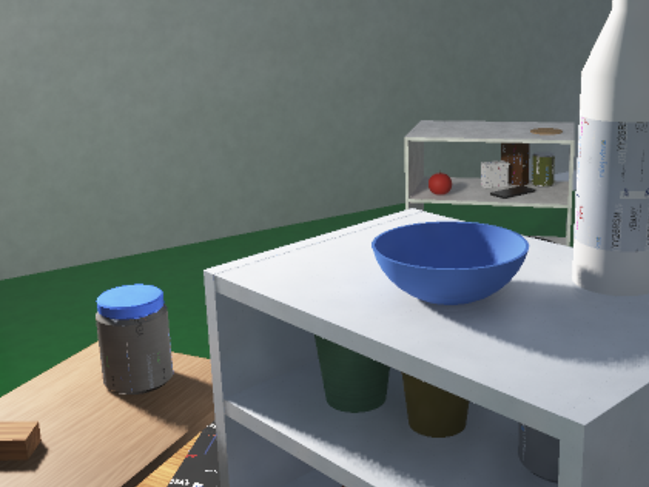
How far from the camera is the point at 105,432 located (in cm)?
89.9

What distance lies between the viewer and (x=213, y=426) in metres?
1.337

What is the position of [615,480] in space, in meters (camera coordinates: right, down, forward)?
(0.195, 0.158, 0.574)

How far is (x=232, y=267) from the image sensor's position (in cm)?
83.6

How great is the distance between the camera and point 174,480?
1201 millimetres

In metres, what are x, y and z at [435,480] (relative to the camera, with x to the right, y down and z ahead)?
(0.092, 0.194, 0.711)

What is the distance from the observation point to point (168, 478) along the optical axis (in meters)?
1.231

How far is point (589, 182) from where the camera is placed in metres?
0.718

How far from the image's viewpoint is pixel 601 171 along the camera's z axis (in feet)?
2.315

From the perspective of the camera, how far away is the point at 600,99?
69.1 centimetres

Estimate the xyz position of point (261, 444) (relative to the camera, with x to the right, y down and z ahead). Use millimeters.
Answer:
(-66, 210, 908)

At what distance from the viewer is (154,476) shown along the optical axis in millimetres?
1236
